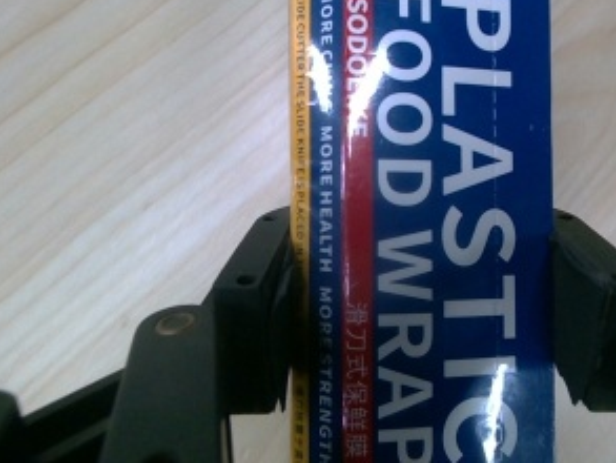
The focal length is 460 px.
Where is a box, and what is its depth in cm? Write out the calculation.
Pixel: (421, 222)
Edge pixels: (293, 210), (549, 210)
Span in the image = 549 - 293 = 256 px
True span ≈ 5.0 cm
Depth = focal length * true span / span in the image = 460 * 5.0 / 256 = 9.0 cm
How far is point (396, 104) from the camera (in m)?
0.087
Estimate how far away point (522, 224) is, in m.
0.089
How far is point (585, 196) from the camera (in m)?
0.154
